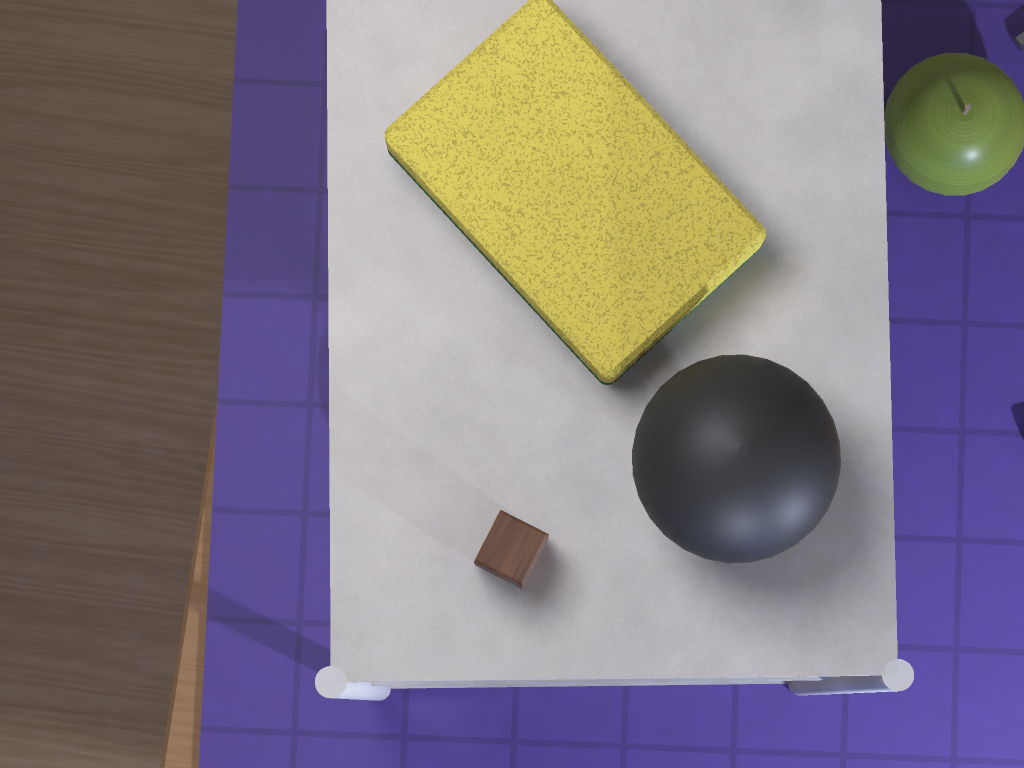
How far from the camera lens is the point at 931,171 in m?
1.35

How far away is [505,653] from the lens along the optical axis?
3.351ft

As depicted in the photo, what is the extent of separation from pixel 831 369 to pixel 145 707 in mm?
1128

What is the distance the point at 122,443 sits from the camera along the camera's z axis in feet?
6.88

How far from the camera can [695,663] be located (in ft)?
3.35

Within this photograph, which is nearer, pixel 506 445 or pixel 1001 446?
pixel 506 445

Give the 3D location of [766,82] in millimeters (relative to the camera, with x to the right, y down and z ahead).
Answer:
(85, -101, 1041)

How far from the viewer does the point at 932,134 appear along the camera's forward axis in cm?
134.4

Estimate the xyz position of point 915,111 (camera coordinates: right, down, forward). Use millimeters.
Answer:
(175, -118, 1348)

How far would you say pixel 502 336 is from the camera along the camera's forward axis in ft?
3.39

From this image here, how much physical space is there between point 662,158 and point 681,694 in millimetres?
420

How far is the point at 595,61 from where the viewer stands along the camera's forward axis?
1.01 meters

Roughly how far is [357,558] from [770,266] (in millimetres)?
168

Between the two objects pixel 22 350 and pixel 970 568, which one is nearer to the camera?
pixel 970 568

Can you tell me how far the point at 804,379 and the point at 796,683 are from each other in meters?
0.33

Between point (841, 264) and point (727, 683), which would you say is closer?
point (841, 264)

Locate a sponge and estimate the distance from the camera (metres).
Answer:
(574, 189), 1.010 metres

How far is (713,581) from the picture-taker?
1.02 meters
